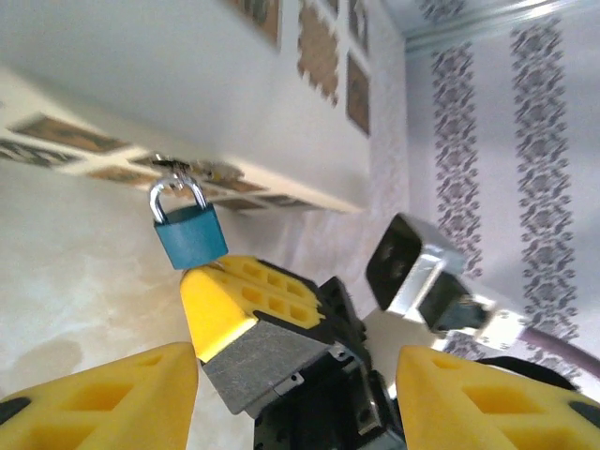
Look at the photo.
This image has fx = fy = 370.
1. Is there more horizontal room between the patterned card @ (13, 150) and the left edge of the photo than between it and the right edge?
no
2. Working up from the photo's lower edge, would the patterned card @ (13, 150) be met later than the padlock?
yes
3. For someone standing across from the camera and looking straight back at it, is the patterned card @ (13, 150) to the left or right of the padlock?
right
